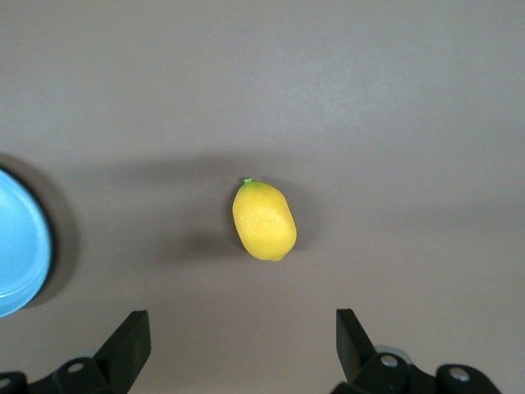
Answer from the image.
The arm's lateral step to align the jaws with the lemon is 1.1 cm to the right.
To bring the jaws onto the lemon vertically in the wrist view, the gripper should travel 2.1 cm up.
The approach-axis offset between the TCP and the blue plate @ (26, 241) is 20.9 cm.
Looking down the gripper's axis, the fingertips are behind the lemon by 15.6 cm.
